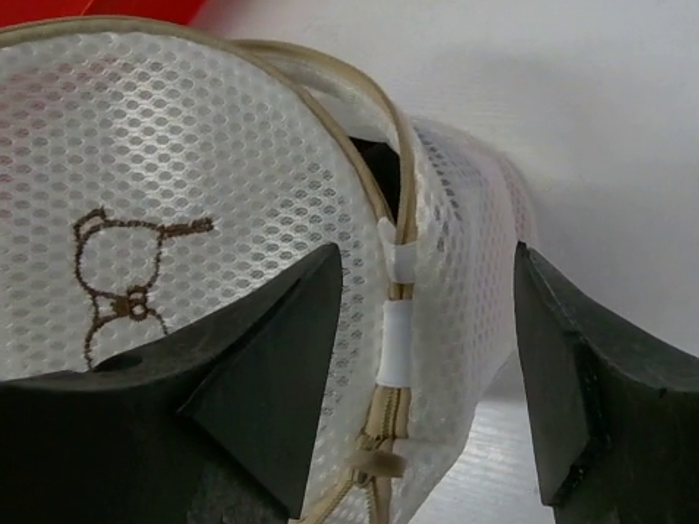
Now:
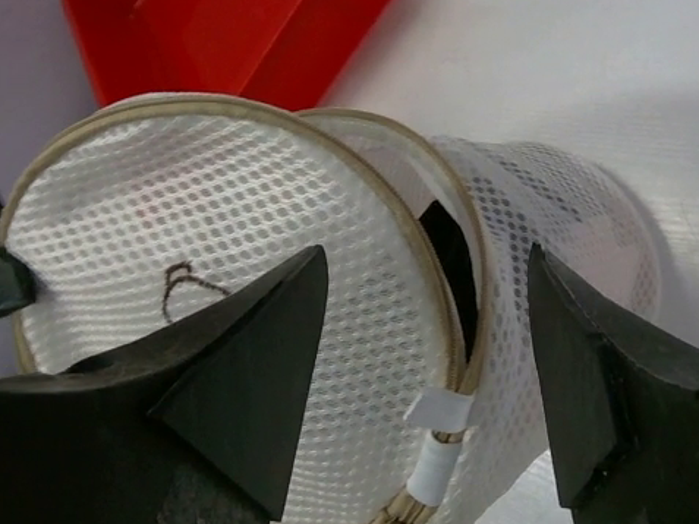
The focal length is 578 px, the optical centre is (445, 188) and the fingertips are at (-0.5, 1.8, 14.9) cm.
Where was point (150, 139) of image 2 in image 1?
[12, 71]
